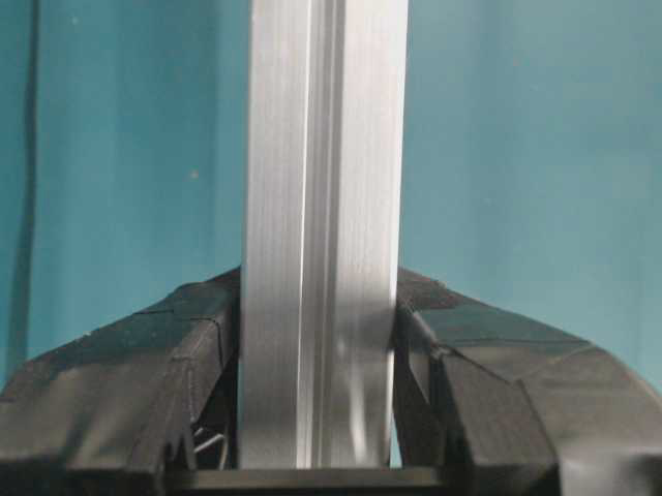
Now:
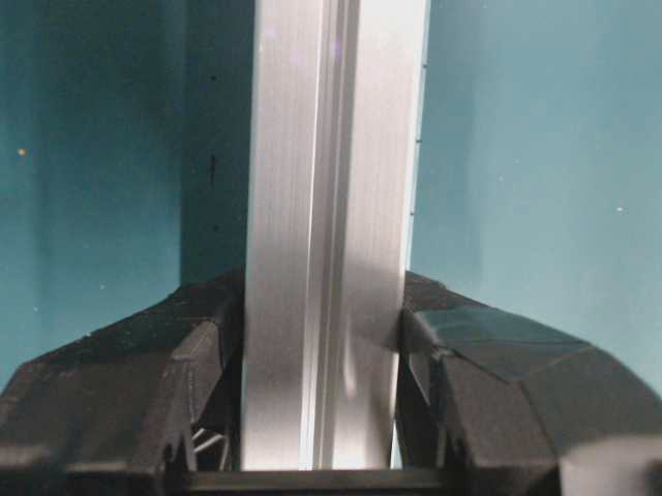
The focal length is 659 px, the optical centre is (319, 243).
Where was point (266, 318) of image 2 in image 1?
moved
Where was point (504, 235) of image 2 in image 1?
[435, 222]
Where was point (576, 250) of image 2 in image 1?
[472, 230]
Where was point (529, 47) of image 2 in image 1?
[443, 130]
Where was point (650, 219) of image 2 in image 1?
[508, 214]
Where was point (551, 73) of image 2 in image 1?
[454, 143]
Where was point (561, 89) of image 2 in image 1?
[459, 150]
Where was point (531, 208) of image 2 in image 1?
[447, 209]
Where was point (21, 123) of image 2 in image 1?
[197, 169]
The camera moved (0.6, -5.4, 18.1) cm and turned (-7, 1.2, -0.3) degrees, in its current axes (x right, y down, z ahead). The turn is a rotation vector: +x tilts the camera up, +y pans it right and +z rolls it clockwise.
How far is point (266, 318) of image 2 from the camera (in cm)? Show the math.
Same point in image 1: it moved, so can't triangulate
Depth: about 12.0 cm
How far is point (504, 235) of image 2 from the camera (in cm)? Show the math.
Same point in image 1: (435, 222)
Lens distortion: small
With the camera's turn undone = (435, 222) rotated by (7, -1.2, 0.3) degrees = (422, 141)
Parallax in y = 141 - 235 = -94 px
Pixels from centre = 141 - 243 = -102 px
Depth = (focal length * move down - pixels from centre * move ahead) / parallax = (659 * (-5.4) - (-102) * 18.1) / (-94) = (-3558.6 - (-1846.2)) / (-94) = -1712.4 / (-94) = 18.2 cm
